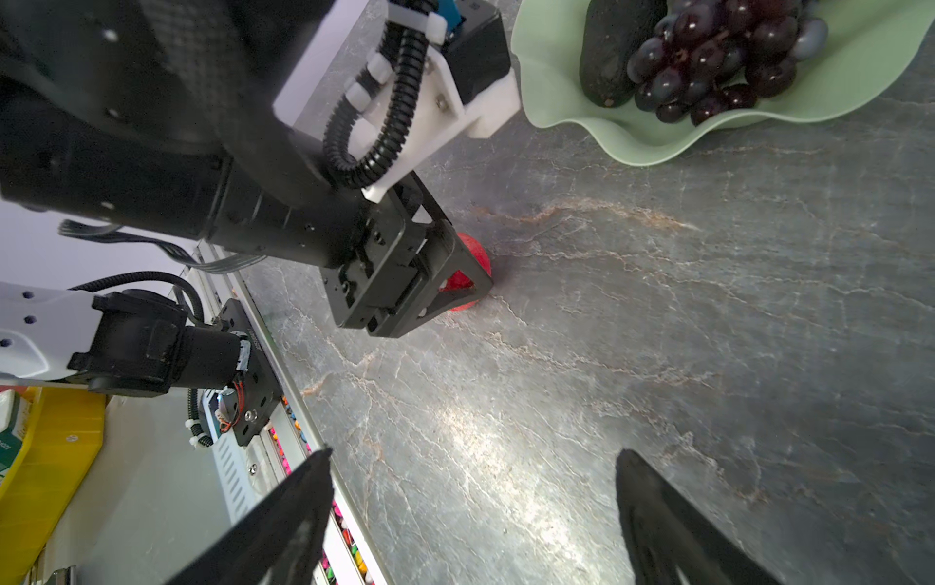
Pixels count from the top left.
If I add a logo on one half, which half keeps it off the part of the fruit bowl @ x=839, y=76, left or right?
left
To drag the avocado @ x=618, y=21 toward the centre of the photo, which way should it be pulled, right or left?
left
